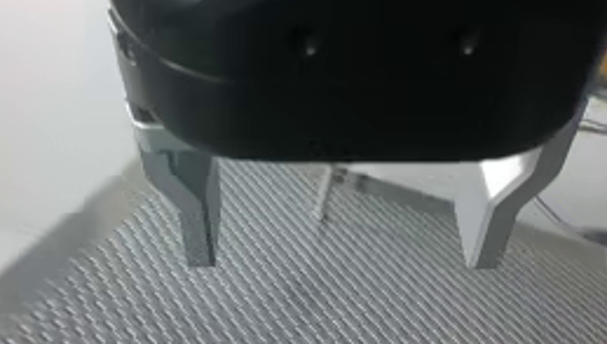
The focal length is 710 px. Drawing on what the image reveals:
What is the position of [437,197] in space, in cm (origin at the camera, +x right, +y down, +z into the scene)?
(18.9, 3.7, 101.3)

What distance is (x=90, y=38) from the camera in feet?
5.591

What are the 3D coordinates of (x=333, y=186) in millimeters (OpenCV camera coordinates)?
(41, 19, 970)

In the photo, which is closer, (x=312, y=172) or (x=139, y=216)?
(x=139, y=216)

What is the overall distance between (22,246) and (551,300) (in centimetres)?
151.4

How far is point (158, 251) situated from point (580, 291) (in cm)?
50.9

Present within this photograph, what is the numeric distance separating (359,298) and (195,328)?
19.1cm

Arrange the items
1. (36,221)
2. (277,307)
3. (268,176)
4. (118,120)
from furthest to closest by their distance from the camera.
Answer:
(36,221) > (118,120) > (268,176) > (277,307)

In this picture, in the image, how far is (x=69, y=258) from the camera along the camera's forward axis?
0.707 m

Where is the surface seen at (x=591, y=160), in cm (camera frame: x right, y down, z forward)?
(54.1, -2.1, 135.7)

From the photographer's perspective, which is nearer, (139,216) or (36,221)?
(139,216)

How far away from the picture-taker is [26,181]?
191.4 centimetres

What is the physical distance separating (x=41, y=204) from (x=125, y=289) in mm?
1362

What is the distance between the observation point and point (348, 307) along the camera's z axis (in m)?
0.739

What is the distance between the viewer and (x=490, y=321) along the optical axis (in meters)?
0.773

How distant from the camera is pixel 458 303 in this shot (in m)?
0.789

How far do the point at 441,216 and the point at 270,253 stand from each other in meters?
0.283

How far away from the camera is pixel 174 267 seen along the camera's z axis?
73.2 cm

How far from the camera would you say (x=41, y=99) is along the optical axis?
1801 millimetres

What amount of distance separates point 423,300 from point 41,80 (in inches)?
52.08

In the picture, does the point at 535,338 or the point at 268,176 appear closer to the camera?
the point at 535,338

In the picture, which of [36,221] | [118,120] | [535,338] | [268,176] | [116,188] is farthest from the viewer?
[36,221]

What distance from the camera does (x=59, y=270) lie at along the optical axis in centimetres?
68.9
